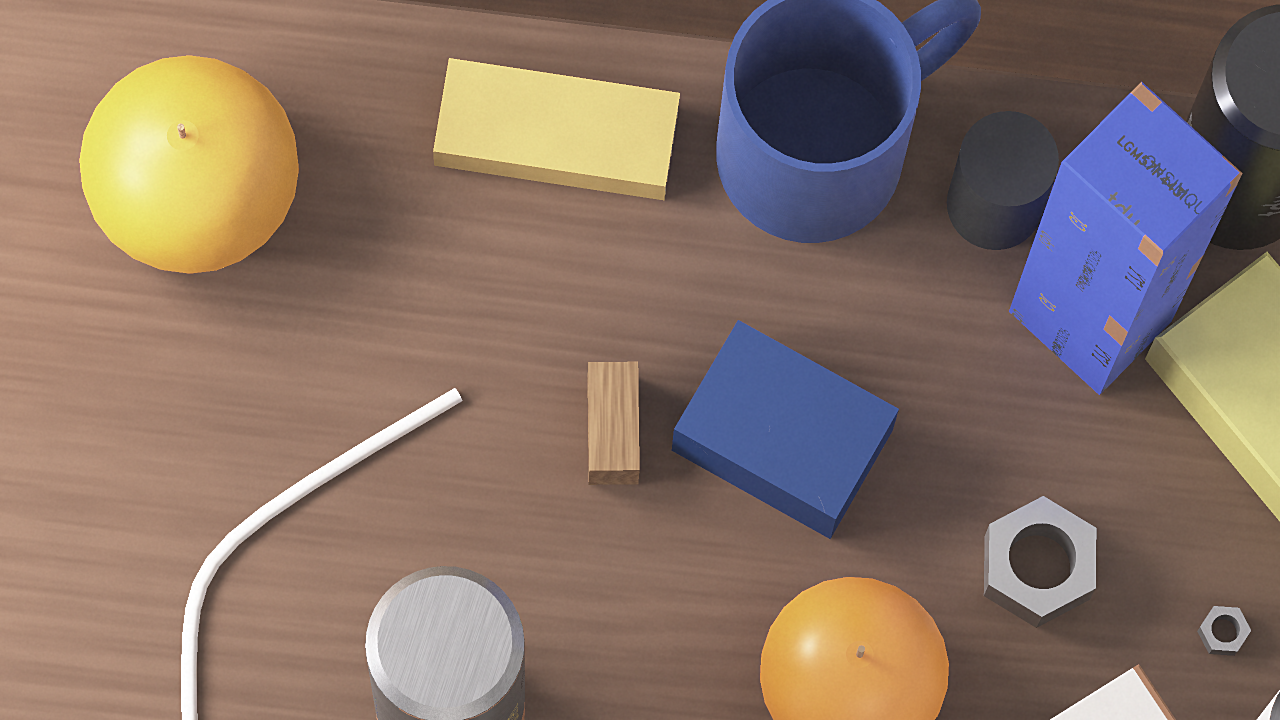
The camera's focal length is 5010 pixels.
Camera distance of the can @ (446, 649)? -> 5.5 feet
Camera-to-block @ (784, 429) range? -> 5.9 feet
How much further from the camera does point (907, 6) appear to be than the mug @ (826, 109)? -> 3.2 feet
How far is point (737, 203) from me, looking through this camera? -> 6.0 feet
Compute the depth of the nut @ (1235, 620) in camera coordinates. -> 5.9 feet
